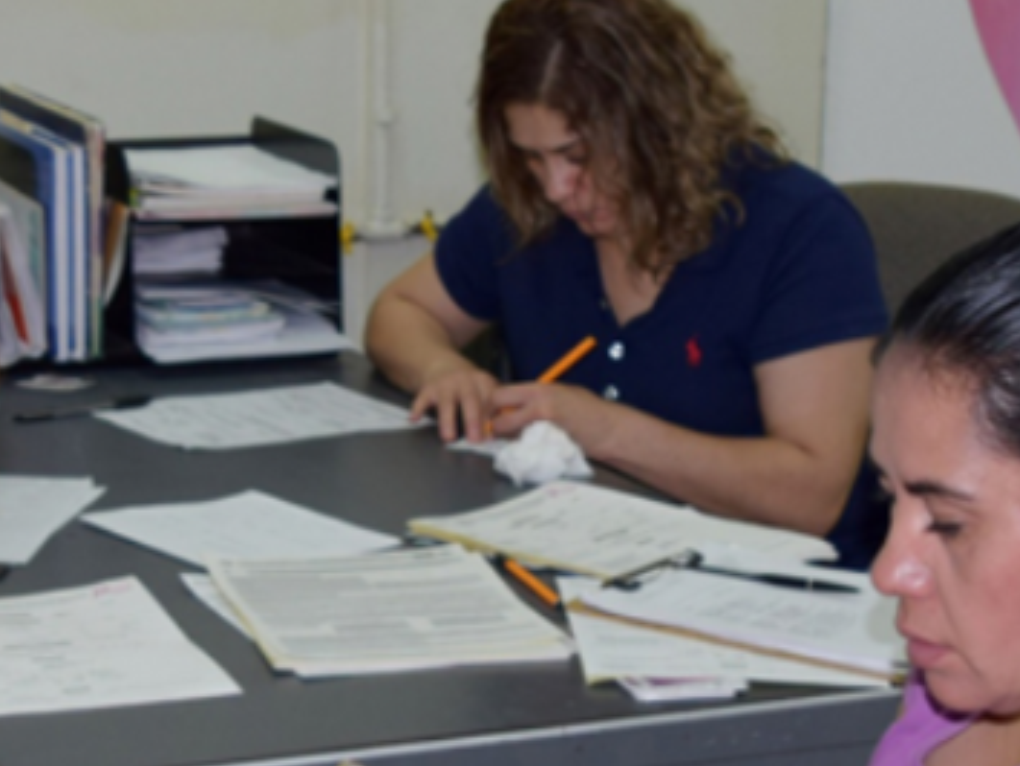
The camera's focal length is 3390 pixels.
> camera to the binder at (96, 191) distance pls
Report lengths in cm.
Roughly 371.7 cm.
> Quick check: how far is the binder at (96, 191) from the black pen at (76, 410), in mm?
Roughly 331 mm.
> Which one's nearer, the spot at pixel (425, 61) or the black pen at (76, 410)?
The black pen at (76, 410).
